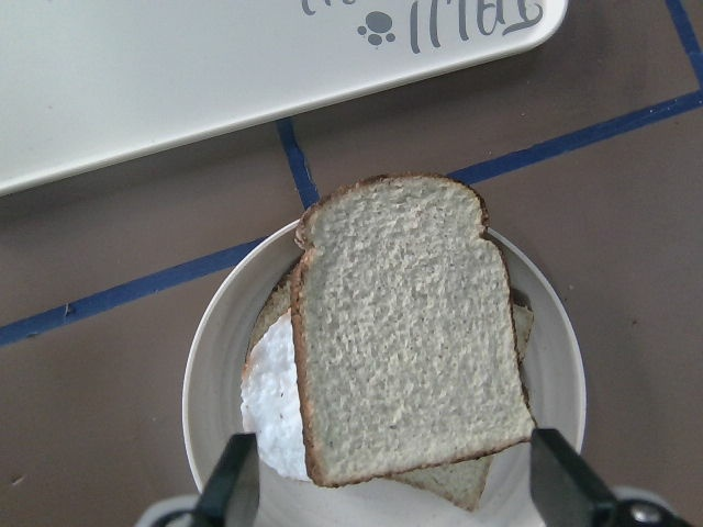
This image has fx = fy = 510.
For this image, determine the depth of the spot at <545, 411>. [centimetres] 26.7 centimetres
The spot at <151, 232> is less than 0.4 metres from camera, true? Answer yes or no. Yes
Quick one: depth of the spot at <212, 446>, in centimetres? 24.8 centimetres
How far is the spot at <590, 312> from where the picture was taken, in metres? 0.286 metres
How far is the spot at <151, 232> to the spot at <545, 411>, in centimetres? 22.8 centimetres
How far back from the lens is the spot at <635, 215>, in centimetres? 29.1 centimetres
